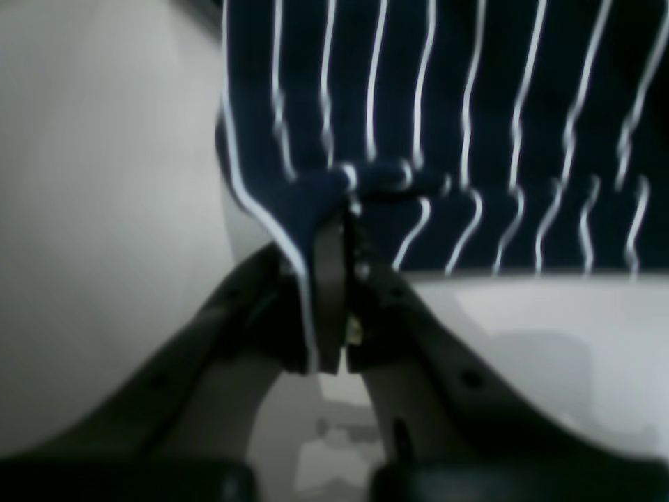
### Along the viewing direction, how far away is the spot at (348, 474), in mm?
approximately 201 millimeters

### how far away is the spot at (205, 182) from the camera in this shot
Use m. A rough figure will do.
approximately 0.22 meters

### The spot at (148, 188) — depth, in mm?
approximately 226 millimeters

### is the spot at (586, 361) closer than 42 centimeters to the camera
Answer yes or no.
yes

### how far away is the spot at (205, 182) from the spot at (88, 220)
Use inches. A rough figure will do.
approximately 3 inches

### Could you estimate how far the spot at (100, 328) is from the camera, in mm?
approximately 233 millimeters

